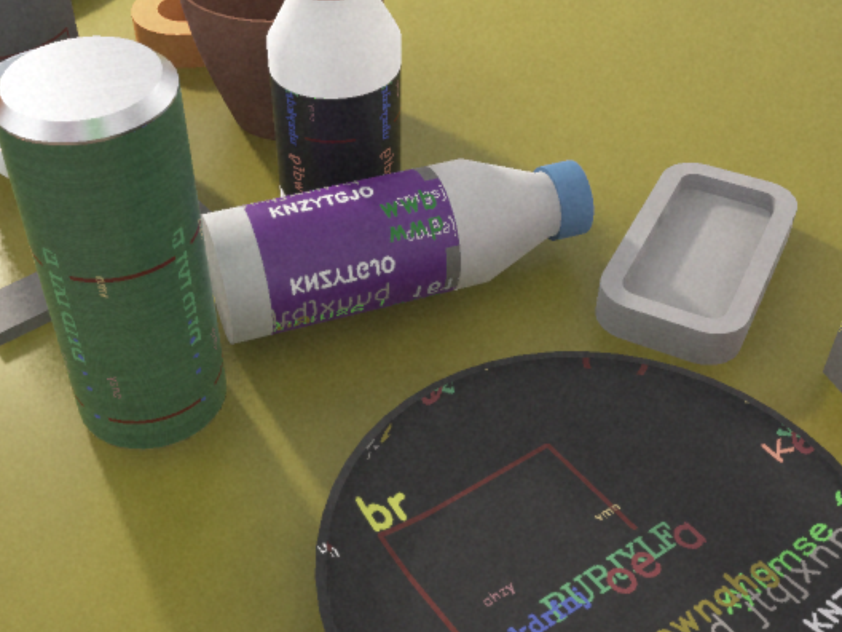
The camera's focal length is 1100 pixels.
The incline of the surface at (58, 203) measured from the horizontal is 90 deg.
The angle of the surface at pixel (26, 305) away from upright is 90 deg.
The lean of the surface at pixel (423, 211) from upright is 59 deg.
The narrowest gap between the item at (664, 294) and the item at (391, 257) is 1.3 centimeters.
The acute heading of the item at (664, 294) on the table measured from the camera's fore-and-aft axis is 26 deg.
